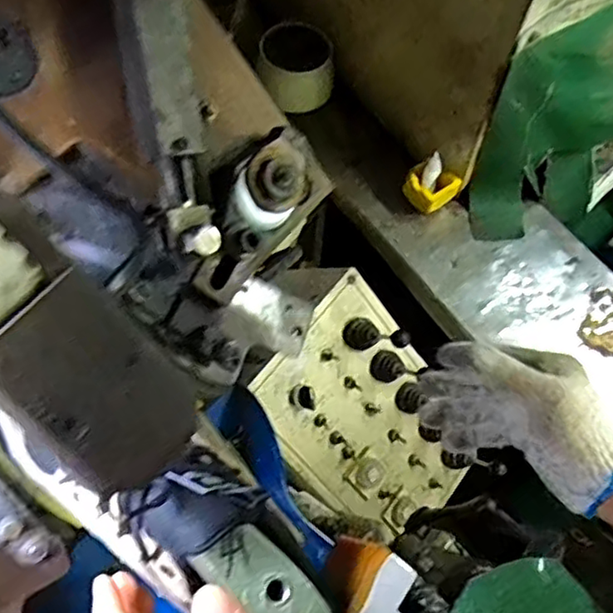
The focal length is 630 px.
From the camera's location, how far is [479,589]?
0.395 metres

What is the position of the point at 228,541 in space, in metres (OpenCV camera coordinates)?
(-0.041, 0.123, 0.331)

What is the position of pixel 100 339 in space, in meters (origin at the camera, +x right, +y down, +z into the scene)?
(-0.065, 0.010, 0.201)

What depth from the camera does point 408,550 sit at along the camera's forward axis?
0.586 m

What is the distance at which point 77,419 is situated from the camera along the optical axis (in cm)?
19.6

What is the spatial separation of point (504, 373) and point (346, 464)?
364 mm

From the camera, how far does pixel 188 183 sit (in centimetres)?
37.5

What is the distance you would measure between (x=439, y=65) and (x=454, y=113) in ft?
0.212

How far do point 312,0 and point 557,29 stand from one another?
382mm

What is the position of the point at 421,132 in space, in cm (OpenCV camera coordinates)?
(16.3, -24.7, 90.5)

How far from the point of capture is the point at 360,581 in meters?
0.384

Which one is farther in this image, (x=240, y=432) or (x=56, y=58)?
(x=240, y=432)

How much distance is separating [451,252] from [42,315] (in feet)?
2.517

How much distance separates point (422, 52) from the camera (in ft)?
2.681

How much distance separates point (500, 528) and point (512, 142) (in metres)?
0.507

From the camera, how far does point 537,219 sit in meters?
0.918

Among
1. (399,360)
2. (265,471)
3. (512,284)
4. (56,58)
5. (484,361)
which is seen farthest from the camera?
(512,284)

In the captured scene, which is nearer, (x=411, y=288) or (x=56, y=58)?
(x=56, y=58)

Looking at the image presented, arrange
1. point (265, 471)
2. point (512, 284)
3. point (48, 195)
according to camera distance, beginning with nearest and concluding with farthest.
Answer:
1. point (48, 195)
2. point (265, 471)
3. point (512, 284)

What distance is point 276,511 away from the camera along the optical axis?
0.412 m

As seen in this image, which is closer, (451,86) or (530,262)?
(451,86)

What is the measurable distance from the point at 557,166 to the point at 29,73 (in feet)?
2.491

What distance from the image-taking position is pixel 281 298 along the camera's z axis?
50.1cm
